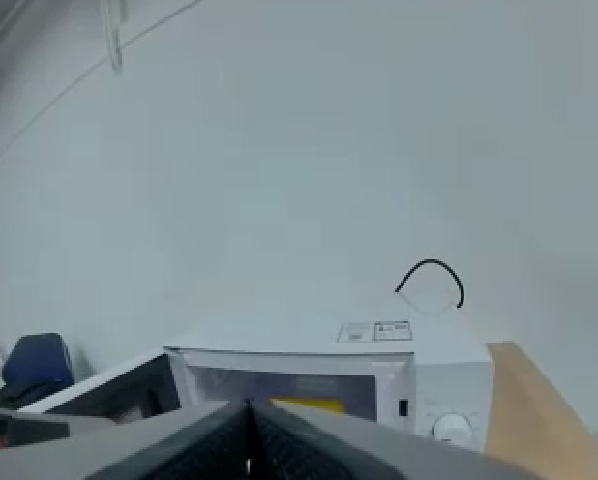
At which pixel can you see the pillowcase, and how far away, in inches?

I don't see the pillowcase anywhere in the frame.

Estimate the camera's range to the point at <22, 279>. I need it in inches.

52.4 inches

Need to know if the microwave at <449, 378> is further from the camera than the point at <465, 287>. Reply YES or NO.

NO

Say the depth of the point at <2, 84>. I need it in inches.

53.4 inches

